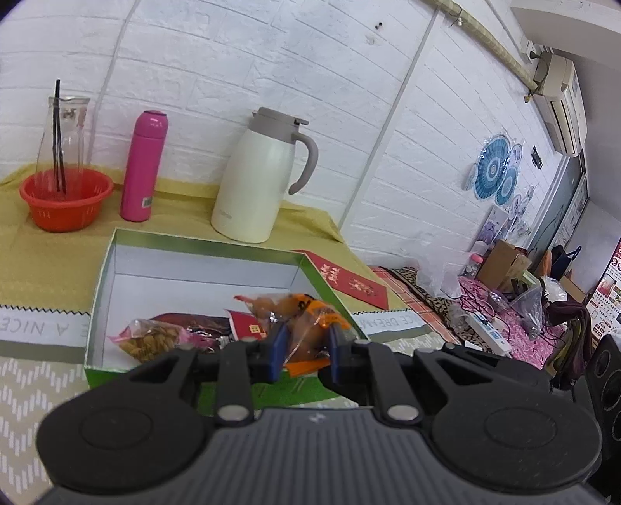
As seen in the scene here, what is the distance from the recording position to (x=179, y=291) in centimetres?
34.6

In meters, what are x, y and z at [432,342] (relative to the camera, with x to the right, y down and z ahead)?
(0.207, 0.155, 0.488)

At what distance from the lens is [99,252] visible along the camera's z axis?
33.0cm

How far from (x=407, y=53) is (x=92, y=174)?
78.7cm

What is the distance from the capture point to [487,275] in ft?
4.453

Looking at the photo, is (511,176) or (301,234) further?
(511,176)

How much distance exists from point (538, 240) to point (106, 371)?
267.8 centimetres

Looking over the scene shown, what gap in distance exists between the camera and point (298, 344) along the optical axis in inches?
5.52

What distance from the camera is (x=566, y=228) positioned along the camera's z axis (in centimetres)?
232.2

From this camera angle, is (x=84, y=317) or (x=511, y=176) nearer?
(x=84, y=317)

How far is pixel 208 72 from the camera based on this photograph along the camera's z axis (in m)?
0.442

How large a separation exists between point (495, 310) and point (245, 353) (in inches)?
49.19

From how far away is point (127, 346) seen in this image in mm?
195

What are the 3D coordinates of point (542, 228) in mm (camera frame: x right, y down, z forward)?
(1828, -240, 1856)

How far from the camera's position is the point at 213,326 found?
29.9cm

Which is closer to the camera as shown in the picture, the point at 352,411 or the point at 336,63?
the point at 352,411

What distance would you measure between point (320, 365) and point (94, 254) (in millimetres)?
372
